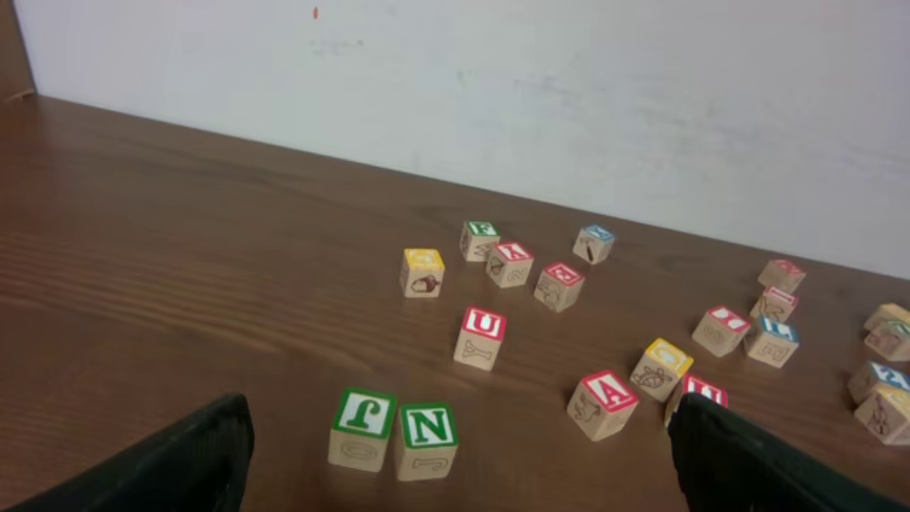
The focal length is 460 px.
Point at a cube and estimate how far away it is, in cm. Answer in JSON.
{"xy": [428, 435], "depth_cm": 24.6}
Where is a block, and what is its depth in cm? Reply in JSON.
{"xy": [361, 427], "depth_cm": 24.2}
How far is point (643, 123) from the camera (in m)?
0.554
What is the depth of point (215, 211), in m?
0.439
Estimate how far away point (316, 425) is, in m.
0.271
